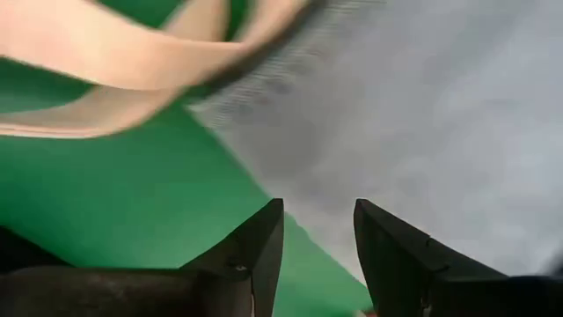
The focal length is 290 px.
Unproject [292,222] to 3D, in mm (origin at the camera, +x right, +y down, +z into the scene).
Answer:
(5, 36, 168)

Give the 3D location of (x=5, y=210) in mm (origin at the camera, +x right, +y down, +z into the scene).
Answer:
(-129, 23, 131)

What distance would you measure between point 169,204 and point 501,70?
17.9cm

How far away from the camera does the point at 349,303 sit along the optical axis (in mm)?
228

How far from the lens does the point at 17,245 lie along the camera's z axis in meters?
0.140

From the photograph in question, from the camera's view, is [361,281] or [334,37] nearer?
[334,37]

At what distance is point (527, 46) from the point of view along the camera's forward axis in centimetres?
13.4

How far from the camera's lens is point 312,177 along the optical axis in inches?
6.01

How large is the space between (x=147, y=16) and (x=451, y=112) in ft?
0.478

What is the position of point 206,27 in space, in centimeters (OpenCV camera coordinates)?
(-2.8, -4.9, 10.3)

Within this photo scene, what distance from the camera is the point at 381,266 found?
0.078 meters

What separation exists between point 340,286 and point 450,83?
15.7 centimetres

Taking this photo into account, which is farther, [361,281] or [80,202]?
[361,281]

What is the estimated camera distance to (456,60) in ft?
0.430

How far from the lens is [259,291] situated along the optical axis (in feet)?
0.214

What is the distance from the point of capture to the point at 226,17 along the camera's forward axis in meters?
0.105

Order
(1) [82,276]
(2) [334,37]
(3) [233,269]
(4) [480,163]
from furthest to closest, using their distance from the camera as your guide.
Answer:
1. (4) [480,163]
2. (2) [334,37]
3. (3) [233,269]
4. (1) [82,276]

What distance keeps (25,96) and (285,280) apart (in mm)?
172

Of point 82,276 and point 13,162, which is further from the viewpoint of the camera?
point 13,162

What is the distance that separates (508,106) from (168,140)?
0.573 feet

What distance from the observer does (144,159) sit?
0.426 feet

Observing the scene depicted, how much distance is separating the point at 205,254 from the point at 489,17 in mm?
149

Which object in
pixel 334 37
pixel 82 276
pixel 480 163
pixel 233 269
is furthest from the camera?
pixel 480 163
